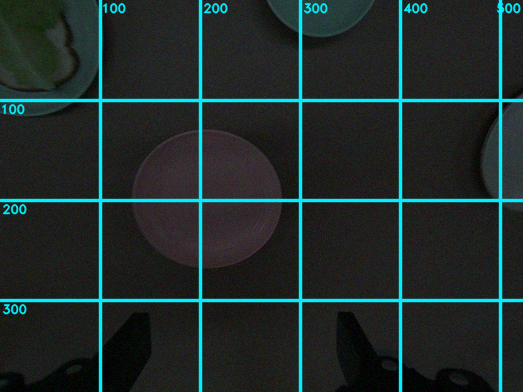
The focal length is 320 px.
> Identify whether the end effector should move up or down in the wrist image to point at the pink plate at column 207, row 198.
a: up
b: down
a
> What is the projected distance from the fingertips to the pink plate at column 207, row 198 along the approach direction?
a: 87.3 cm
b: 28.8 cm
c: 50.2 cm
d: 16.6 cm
b
